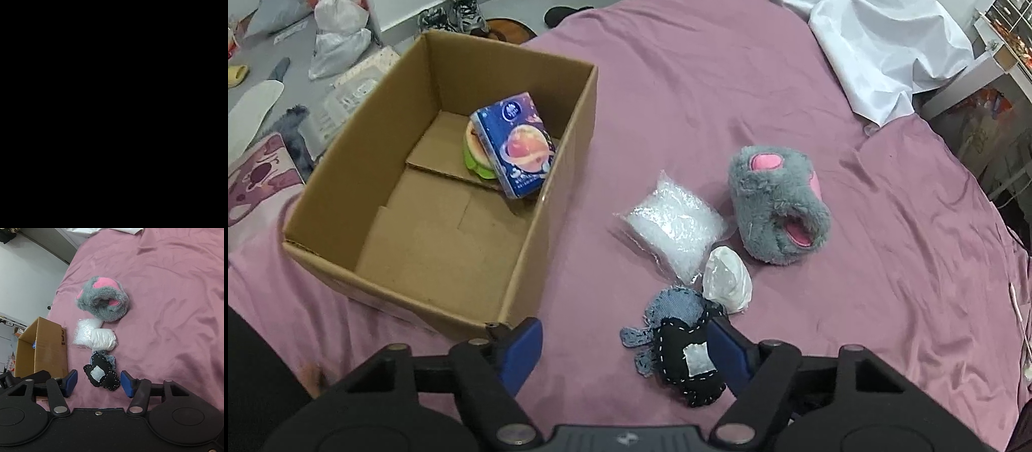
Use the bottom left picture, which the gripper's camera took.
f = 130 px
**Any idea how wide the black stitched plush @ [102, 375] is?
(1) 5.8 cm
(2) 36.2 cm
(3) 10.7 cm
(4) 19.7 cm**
(1) 5.8 cm

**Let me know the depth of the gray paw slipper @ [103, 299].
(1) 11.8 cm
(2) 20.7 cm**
(2) 20.7 cm

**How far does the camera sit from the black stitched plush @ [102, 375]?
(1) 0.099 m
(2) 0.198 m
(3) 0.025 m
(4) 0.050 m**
(2) 0.198 m

